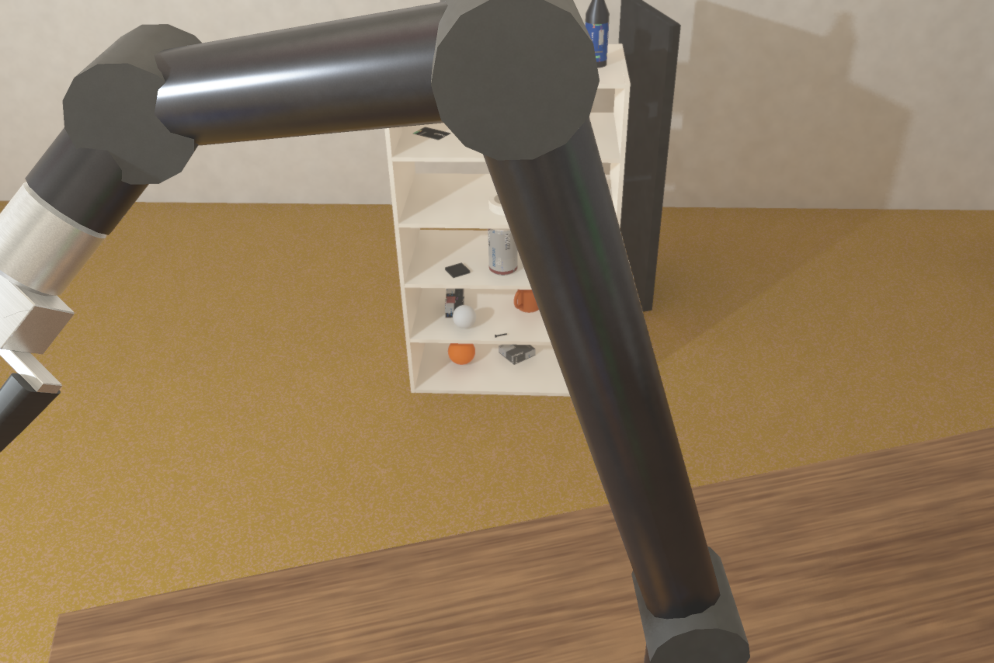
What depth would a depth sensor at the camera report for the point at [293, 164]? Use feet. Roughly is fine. around 11 feet
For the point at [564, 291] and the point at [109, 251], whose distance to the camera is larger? the point at [109, 251]
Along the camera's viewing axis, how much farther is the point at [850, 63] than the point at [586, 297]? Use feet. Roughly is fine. around 9 feet
